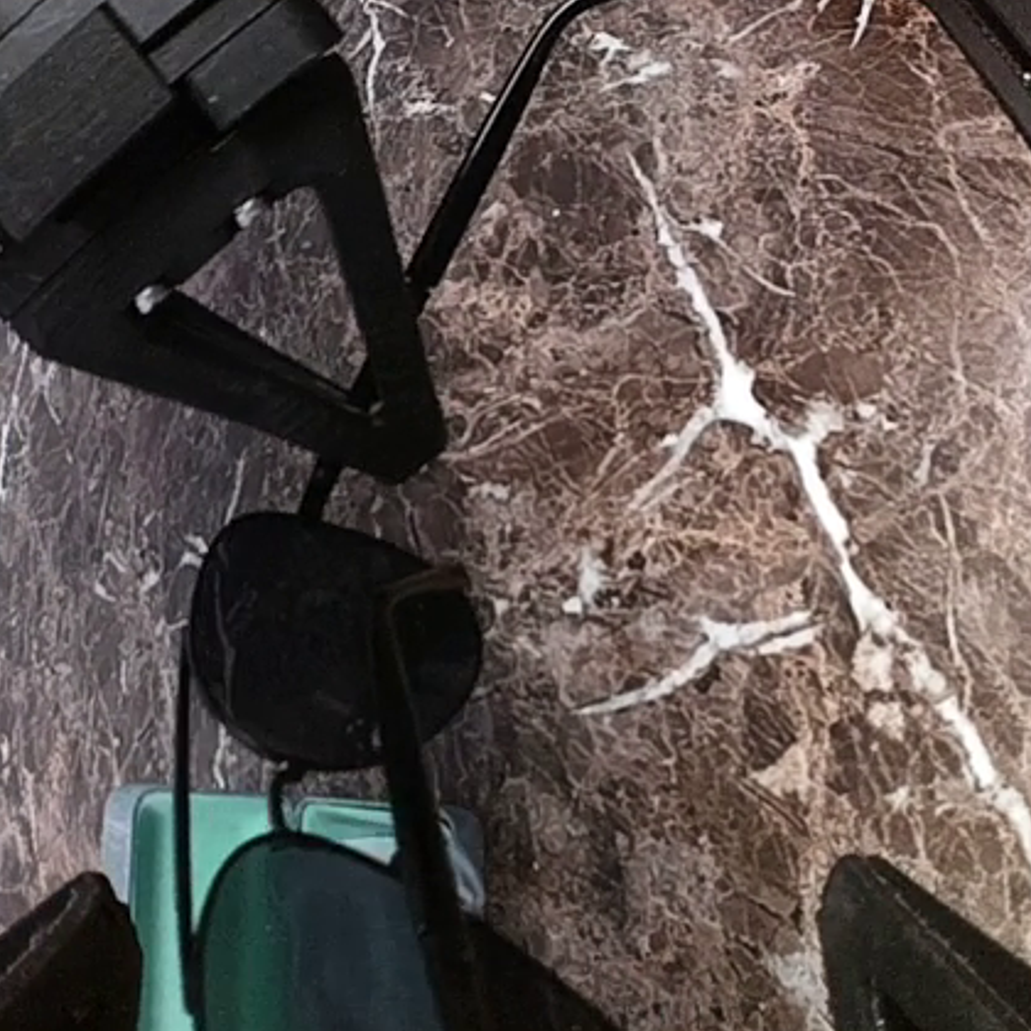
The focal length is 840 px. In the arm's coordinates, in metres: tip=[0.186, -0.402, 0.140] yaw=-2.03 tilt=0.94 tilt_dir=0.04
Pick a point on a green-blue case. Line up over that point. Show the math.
Green-blue case: at (153, 855)
Going straight down, the gripper lands at: (759, 838)
Error right in the image ≈ -0.146 m
Error up in the image ≈ -0.005 m
Image right, in the arm's axes = (cos(yaw), sin(yaw)) = (cos(-2.03), sin(-2.03)) = (-0.443, -0.896)
Image up, in the arm's axes = (-sin(yaw), cos(yaw)) = (0.896, -0.443)
Move = error right * image right + error up * image up = -0.146 * (-0.443, -0.896) + (-0.005) * (0.896, -0.443) = (0.060, 0.133) m
Target = tip + move = (0.186, -0.402) + (0.060, 0.133) = (0.246, -0.269) m
Length of the move = sqrt(0.060^2 + 0.133^2) = 0.146 m
Lined up before moving (within 0.02 m)? 0.146 >= 0.02, so no
